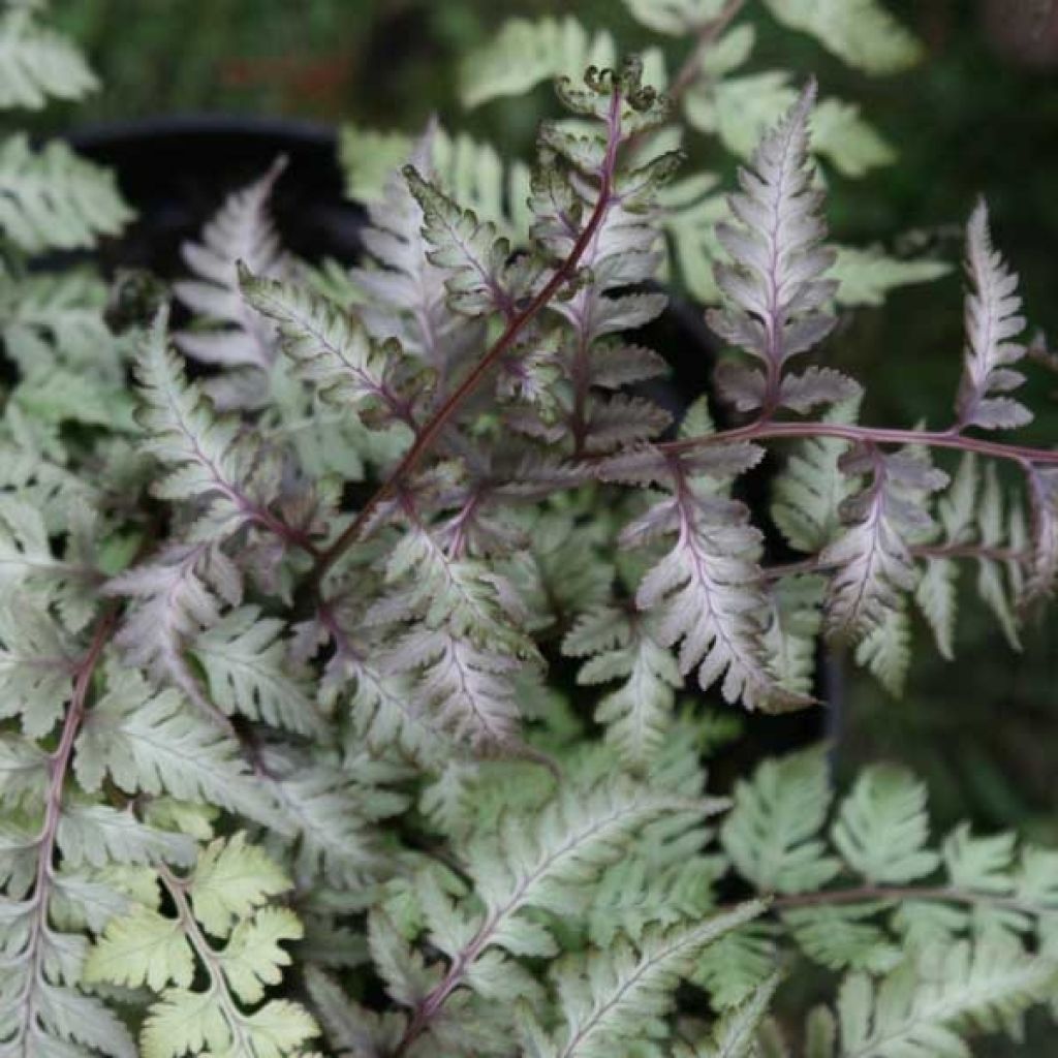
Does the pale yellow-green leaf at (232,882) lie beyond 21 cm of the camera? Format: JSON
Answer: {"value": true}
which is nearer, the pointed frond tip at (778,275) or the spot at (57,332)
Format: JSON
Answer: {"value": "pointed frond tip at (778,275)"}
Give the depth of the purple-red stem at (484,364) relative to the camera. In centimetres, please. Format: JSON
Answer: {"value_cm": 44.5}
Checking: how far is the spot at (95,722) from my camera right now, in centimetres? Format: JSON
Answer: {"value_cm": 48.3}
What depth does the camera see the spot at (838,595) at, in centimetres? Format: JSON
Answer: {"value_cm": 45.0}
